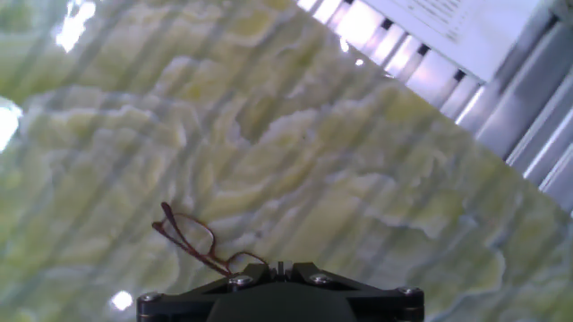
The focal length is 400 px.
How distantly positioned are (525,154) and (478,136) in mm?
46

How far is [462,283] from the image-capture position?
0.376 m

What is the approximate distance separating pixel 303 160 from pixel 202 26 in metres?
0.150

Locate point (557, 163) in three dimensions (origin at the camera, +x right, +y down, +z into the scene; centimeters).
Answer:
(24.6, 0.5, 37.3)

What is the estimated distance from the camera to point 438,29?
0.362 metres

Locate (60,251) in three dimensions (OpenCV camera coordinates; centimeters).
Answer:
(-20.8, 8.6, 37.0)

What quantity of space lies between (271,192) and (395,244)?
0.405ft

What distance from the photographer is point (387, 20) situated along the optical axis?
14.28 inches

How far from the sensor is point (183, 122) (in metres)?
0.364

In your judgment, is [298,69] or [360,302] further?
[298,69]

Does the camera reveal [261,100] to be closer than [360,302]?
No

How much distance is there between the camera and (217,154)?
366 mm

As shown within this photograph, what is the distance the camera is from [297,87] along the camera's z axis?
0.364 m

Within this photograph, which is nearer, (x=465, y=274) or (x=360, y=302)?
(x=360, y=302)

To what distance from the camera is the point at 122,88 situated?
14.25 inches

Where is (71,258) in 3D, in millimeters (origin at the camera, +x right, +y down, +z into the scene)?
(-199, 93, 371)

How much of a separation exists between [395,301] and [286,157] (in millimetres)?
254

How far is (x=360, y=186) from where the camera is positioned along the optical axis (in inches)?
14.56

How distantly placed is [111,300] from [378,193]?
26.4 cm

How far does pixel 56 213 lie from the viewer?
36.8cm

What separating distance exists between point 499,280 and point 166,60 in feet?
1.192
